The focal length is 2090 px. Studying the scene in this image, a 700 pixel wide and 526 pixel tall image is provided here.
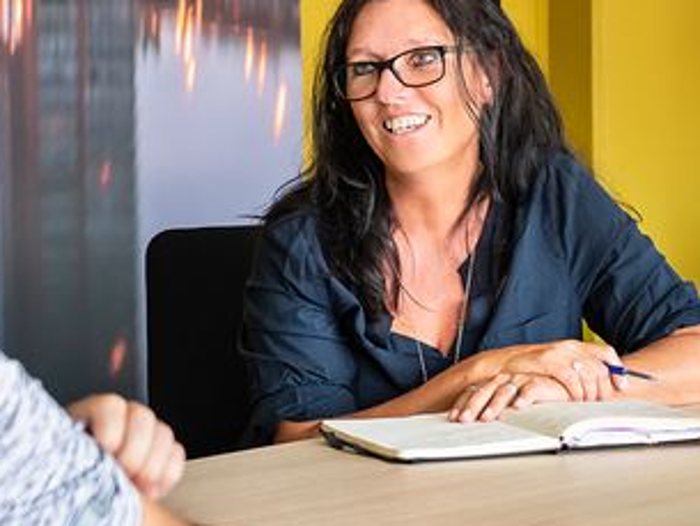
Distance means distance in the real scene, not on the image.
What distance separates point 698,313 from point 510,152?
1.13 feet

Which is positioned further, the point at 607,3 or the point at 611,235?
the point at 607,3

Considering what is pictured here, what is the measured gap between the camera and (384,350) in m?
2.73

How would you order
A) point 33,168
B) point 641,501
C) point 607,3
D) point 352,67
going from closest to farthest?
point 641,501 → point 352,67 → point 33,168 → point 607,3

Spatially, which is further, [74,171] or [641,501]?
[74,171]

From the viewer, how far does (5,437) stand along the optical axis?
137 centimetres

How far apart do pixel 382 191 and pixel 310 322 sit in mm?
269

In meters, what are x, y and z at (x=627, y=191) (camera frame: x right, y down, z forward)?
(0.71, -0.18, 5.36)

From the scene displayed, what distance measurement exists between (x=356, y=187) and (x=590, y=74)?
2421 mm

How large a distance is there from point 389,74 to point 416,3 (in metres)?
0.14

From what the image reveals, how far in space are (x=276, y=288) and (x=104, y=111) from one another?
1.80 meters

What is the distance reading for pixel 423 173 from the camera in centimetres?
283

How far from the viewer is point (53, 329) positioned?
14.3ft

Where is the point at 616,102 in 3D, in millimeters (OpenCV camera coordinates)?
(668, -404, 5280)

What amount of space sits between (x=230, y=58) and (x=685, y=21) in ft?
4.41

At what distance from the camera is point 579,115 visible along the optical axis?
527cm

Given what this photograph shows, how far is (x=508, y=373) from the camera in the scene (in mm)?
2490

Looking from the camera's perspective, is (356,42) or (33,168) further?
(33,168)

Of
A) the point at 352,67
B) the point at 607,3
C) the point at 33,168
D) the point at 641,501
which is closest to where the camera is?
the point at 641,501

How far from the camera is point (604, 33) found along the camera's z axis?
522 centimetres

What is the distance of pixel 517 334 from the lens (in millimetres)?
2794

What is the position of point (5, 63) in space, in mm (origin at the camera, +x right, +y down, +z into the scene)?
(-712, -413, 4280)

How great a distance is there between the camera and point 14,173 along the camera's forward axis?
4278 millimetres
